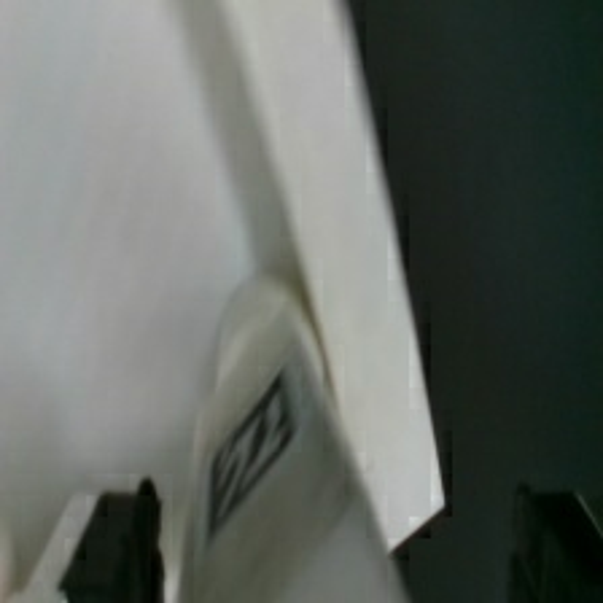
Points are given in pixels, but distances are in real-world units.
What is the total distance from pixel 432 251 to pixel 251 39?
0.084 metres

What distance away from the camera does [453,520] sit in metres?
0.181

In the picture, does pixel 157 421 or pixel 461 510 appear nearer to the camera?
pixel 157 421

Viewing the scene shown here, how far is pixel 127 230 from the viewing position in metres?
0.141

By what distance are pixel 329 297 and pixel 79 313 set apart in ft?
0.275

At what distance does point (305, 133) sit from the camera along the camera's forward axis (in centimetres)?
12.0

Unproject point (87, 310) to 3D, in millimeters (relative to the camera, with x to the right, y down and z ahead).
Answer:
(-73, 3, 143)

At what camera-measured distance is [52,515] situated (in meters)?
0.151

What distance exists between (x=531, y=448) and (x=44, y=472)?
190 mm

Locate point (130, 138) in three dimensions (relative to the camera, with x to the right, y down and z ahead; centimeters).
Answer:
(-5.6, -2.9, 13.7)

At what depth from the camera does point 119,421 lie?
0.492 ft

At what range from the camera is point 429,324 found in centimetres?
16.6

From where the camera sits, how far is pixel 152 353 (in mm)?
148

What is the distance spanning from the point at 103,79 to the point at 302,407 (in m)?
0.090

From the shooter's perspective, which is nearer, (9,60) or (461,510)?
(9,60)

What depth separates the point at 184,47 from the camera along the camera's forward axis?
5.34 inches

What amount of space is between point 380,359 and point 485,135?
2.64 inches

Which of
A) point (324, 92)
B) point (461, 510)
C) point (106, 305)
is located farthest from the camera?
point (461, 510)

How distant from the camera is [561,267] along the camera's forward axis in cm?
17.2

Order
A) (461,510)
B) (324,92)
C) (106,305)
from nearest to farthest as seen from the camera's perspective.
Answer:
(324,92)
(106,305)
(461,510)

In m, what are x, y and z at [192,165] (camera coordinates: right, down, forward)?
(-0.038, -0.025, 0.141)

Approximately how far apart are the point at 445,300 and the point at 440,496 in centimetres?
4.3

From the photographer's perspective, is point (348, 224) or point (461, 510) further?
point (461, 510)
